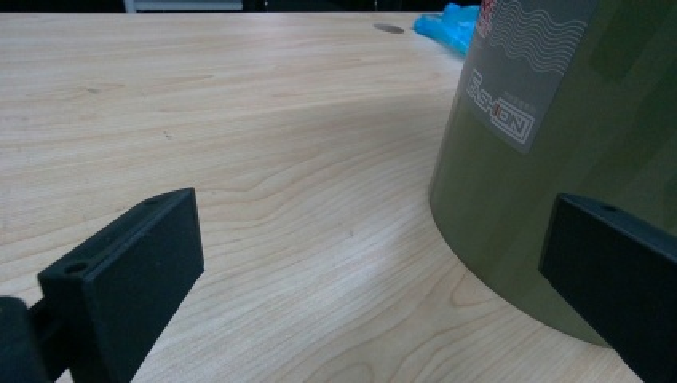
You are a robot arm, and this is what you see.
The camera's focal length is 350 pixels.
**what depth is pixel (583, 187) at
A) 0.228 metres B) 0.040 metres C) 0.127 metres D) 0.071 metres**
C

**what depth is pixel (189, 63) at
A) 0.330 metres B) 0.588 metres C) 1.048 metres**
A

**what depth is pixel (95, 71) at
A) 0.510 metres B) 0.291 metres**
B

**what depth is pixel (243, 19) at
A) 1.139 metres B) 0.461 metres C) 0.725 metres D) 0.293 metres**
B

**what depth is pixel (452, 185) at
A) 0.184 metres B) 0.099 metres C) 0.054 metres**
A

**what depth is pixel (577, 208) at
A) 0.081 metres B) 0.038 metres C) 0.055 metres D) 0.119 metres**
A

